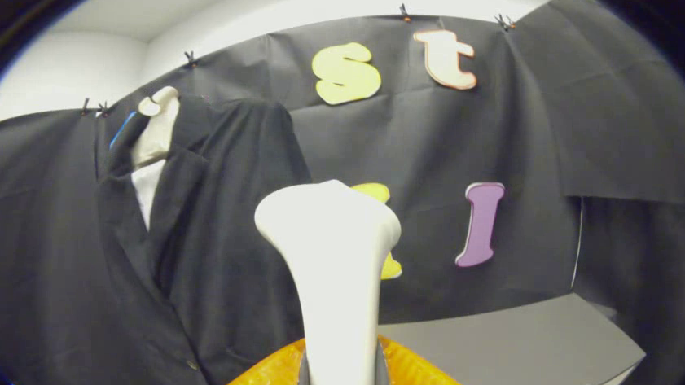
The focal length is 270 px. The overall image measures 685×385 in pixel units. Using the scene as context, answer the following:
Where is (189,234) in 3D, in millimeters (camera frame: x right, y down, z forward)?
(-187, 51, 284)

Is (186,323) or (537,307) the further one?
(537,307)

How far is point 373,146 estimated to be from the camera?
0.701m

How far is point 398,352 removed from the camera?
0.104 meters

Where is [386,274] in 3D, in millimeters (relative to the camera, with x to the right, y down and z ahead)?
(121, 254, 687)

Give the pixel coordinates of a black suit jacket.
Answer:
(200, 262)

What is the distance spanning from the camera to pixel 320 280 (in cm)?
12.3

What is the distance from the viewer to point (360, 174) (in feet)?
2.292

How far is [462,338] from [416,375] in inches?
15.62

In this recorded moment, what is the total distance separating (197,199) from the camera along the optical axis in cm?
28.8

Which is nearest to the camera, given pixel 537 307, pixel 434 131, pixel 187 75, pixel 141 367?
pixel 141 367

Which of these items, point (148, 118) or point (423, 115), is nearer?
point (148, 118)

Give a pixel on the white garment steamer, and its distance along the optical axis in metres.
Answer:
(335,278), 0.123 metres

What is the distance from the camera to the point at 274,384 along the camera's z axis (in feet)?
0.242

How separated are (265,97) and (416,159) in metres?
0.484

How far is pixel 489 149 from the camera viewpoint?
0.686 m

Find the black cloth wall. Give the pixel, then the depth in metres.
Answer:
(551, 140), 0.623 metres

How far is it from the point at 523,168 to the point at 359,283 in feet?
2.652

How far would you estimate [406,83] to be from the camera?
0.692 metres

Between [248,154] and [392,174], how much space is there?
45.9cm
